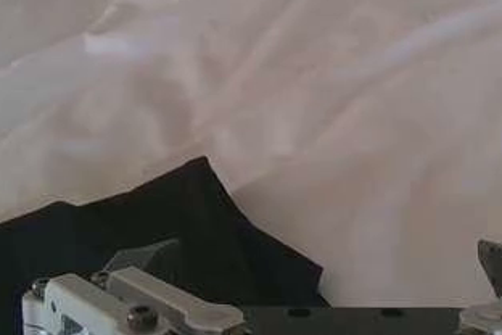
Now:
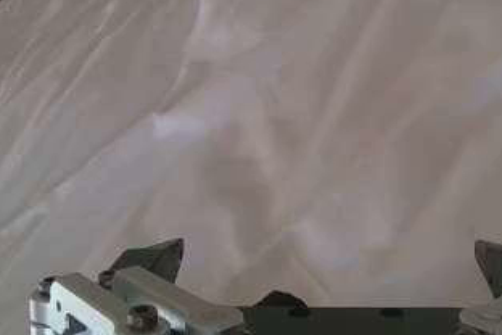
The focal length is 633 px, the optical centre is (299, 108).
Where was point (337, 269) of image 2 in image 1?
[247, 164]
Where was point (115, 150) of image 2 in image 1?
[41, 58]
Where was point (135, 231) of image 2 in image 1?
[64, 120]
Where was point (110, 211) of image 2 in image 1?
[35, 104]
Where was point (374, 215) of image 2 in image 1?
[281, 131]
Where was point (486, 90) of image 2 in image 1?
[380, 62]
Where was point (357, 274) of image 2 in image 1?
[264, 168]
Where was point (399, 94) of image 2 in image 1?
[313, 54]
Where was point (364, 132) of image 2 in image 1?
[280, 76]
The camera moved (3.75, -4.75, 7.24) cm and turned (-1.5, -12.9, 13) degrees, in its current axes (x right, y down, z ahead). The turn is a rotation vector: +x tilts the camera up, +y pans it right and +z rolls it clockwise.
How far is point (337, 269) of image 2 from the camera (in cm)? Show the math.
Same point in image 1: (247, 164)
Lens distortion: small
Corrected for the turn = (247, 164) rotated by (1.5, 12.9, -13) degrees = (401, 142)
Disparity in y = 142 - 269 = -127 px
Pixels from centre = 142 - 108 = 34 px
Depth = (focal length · move down - pixels from centre · move ahead) / disparity = (633 · (-4.75) - 34 · 7.24) / (-127) = (-3006.75 - 246.16) / (-127) = -3252.91 / (-127) = 25.6 cm
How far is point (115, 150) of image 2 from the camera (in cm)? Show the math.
Same point in image 1: (41, 58)
Lens distortion: small
Corrected for the turn = (41, 58) rotated by (1.5, 12.9, -13) degrees = (188, 85)
Disparity in x = 188 - 115 = 73 px
Pixels from centre = 188 - 299 = -111 px
Depth = (focal length · move right - pixels from centre · move ahead) / disparity = (633 · 3.75 - (-111) · 7.24) / 73 = (2373.75 - (-803.64)) / 73 = 3177.39 / 73 = 43.5 cm
